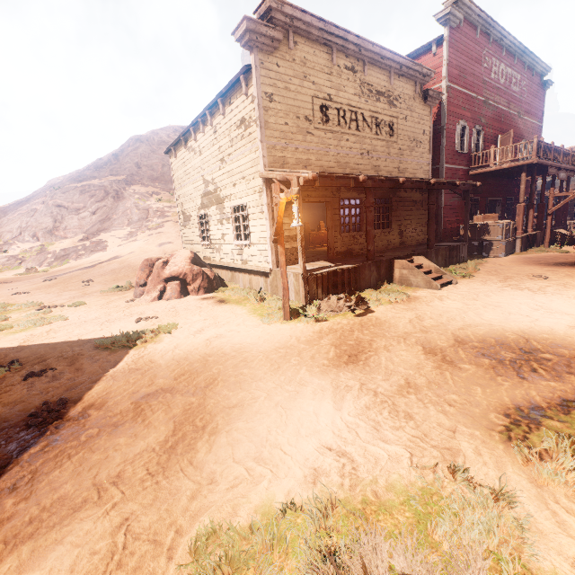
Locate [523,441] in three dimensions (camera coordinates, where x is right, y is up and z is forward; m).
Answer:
(2.46, -1.60, 2.99)

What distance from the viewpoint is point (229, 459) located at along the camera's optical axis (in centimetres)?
302

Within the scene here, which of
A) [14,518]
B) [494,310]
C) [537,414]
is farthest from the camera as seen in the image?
[494,310]

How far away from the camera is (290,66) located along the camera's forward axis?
9305mm

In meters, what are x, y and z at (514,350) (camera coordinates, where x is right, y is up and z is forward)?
(3.88, -1.08, 4.92)

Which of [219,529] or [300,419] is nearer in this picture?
[219,529]

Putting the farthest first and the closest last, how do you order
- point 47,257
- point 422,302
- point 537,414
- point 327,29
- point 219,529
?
1. point 47,257
2. point 327,29
3. point 422,302
4. point 537,414
5. point 219,529

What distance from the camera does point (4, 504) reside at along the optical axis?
2.71 meters

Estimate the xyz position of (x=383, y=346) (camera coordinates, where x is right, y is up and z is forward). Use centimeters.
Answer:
(183, -113, 550)

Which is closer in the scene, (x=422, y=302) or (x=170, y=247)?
(x=422, y=302)

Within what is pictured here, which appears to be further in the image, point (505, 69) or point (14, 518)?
point (505, 69)

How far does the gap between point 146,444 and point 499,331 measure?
6.48 meters

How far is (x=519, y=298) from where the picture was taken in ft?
25.6

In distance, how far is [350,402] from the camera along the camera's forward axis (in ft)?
12.6

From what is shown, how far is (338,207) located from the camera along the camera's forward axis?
11.3 meters

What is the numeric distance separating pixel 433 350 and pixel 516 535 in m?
3.28

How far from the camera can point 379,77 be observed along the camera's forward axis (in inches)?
463

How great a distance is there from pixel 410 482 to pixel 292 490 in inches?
42.0

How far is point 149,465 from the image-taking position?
3023 millimetres

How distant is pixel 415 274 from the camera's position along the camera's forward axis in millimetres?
9812

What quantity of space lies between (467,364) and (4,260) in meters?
40.2

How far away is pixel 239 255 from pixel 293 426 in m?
8.97

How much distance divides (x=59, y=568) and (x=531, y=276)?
13.4 metres
